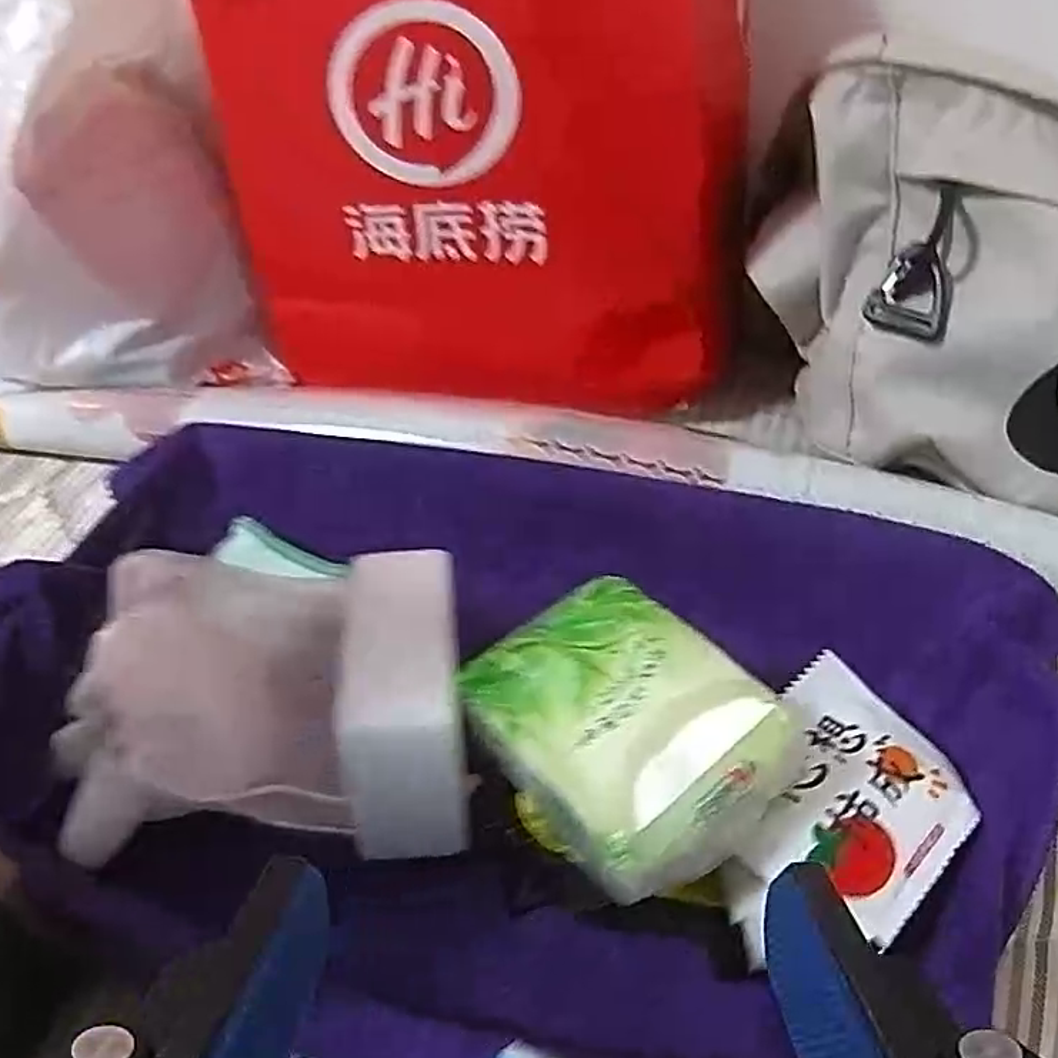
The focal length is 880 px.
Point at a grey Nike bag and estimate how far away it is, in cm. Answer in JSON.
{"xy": [1024, 300], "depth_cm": 26.8}
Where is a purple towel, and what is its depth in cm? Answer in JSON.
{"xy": [437, 977], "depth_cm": 22.3}
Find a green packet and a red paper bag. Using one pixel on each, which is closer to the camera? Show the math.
Green packet: at (636, 733), depth ≈ 19.5 cm
Red paper bag: at (476, 62), depth ≈ 28.8 cm
Depths: 19.5 < 28.8
Closer to the camera: green packet
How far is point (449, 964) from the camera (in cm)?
22.5
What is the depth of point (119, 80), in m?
0.328
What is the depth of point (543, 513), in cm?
31.7
